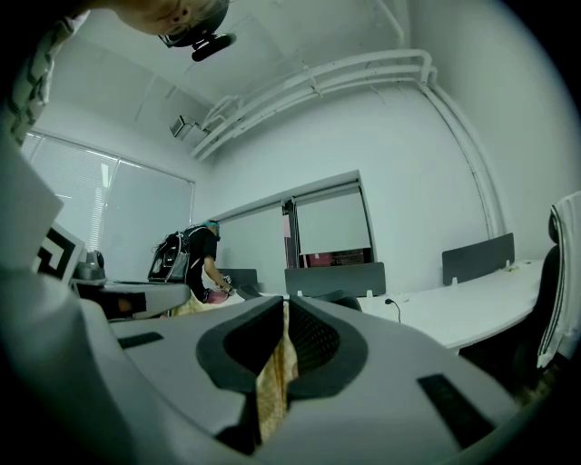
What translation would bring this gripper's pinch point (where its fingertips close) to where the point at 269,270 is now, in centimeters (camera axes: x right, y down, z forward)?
(-23.2, 40.1, 139.8)

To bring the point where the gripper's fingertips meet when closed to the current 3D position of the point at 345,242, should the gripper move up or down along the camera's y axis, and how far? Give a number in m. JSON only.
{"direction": "down", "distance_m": 0.067}

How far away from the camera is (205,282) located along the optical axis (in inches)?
69.34

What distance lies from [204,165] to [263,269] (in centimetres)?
199.4

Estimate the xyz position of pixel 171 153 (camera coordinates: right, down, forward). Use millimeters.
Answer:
(-1778, -1135, 1506)

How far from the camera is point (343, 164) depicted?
1114 millimetres

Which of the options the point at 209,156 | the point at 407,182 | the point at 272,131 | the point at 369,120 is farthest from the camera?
the point at 209,156

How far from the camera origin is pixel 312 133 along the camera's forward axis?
4.256 feet

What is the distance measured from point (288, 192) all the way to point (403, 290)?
133.7 cm

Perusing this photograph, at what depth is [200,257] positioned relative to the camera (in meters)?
1.01

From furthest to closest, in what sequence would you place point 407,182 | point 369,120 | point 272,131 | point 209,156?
point 209,156
point 272,131
point 369,120
point 407,182

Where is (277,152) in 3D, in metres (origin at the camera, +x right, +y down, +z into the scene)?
(-0.153, -0.916, 1.486)

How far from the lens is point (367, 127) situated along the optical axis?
1.03 m

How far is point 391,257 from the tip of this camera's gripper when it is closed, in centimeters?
108.3

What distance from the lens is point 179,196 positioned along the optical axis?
164.4cm

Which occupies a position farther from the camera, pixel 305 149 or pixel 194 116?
pixel 194 116

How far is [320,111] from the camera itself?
4.231ft

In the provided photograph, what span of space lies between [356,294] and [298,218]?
0.92 metres

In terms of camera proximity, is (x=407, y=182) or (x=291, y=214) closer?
(x=407, y=182)

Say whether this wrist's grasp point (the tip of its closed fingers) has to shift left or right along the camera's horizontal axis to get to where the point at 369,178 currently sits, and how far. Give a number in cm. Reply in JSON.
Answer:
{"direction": "right", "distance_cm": 65.5}

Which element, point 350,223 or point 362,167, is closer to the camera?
point 362,167

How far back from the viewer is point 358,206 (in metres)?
1.20

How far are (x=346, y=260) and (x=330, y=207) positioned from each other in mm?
530

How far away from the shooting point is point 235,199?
1.71 meters

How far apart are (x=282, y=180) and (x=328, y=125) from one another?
0.77m

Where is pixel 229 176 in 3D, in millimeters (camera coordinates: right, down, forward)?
(-902, -788, 1858)

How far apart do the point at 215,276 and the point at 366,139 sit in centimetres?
181.1
